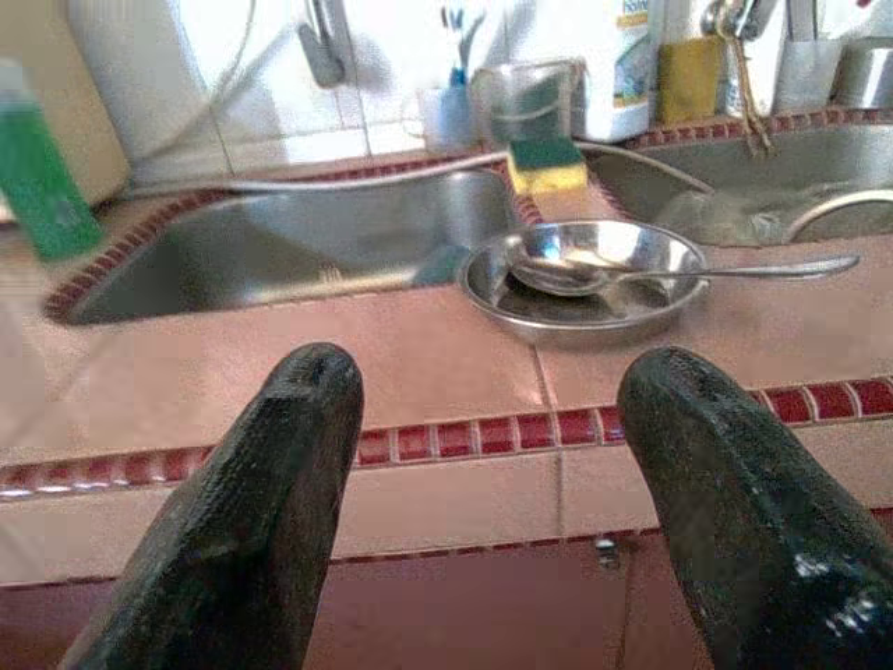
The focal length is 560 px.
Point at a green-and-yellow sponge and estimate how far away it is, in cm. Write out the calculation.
Location: (544, 166)
Endpoints: (508, 169), (583, 161)
Size in pixels = sqrt((583 - 508)^2 + (169 - 161)^2) = 75 px
Real size ≈ 7.1 cm
Distance = focal length * real size / size in pixels = 560 * 7.1 / 75 = 53.0 cm
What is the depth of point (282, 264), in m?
0.719
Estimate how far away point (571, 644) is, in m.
0.465
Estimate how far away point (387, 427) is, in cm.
27.3
